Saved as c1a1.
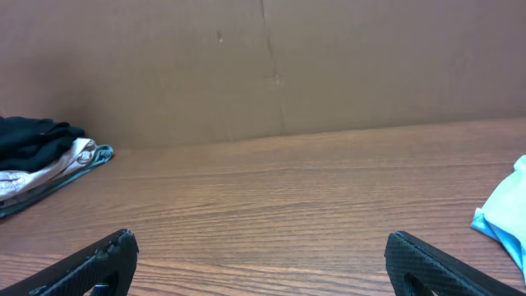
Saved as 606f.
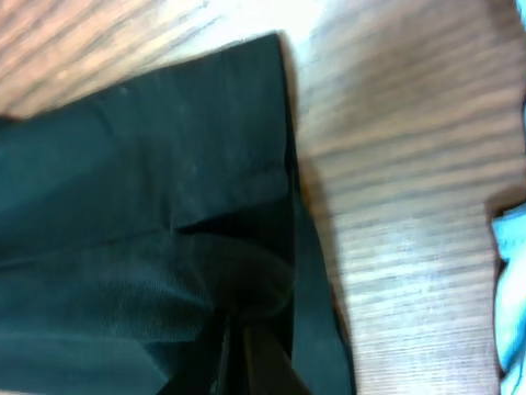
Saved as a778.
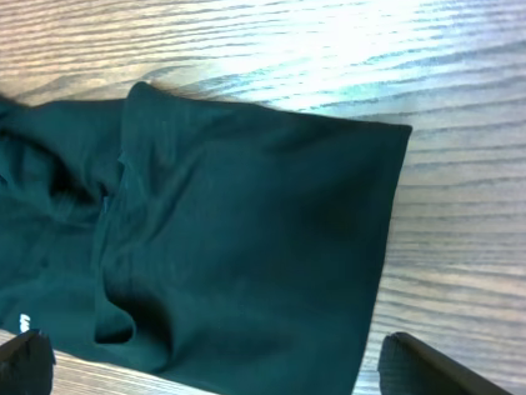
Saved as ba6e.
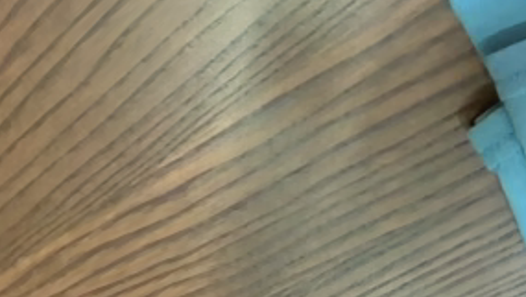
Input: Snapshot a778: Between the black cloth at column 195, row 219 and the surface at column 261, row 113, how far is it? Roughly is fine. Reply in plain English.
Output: It comes to 7 cm.
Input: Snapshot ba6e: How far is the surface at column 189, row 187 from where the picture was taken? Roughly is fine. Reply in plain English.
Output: Estimated at 25 cm.
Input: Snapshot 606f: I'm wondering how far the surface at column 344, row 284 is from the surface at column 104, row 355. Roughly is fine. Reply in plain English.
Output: Looks like 15 cm.
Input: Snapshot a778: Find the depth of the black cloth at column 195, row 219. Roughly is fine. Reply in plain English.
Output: 25 cm from the camera.
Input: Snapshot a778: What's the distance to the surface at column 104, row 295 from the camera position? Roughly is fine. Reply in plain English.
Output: Roughly 26 cm.
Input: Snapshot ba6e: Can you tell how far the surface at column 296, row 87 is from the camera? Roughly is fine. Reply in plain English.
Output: I'd say 23 cm.
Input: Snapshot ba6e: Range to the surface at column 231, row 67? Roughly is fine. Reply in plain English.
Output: Roughly 23 cm from the viewpoint.
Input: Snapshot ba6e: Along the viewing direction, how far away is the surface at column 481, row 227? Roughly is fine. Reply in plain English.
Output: Depth: 23 cm.
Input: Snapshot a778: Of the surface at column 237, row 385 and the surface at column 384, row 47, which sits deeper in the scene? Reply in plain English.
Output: The surface at column 237, row 385 is farther.
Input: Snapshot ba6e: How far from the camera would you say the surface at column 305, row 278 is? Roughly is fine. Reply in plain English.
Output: Its depth is about 25 cm.
